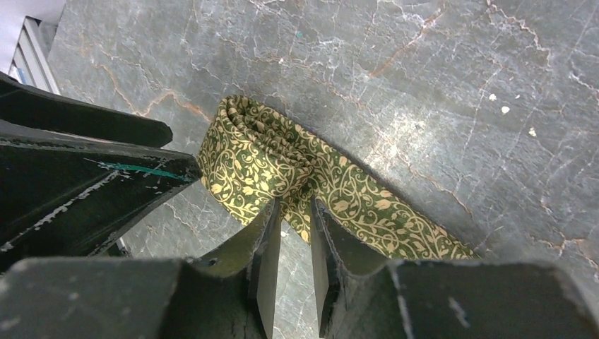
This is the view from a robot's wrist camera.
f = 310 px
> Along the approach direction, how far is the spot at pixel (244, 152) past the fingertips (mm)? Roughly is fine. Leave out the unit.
22
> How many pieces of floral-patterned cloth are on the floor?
There is one piece of floral-patterned cloth.
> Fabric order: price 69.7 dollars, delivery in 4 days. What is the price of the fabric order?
69.7 dollars
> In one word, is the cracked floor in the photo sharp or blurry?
Sharp
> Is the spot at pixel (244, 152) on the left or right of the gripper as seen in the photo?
left
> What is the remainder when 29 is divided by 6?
The remainder is 5
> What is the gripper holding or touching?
The gripper's fingertips are at a folded part of the patterned cloth.
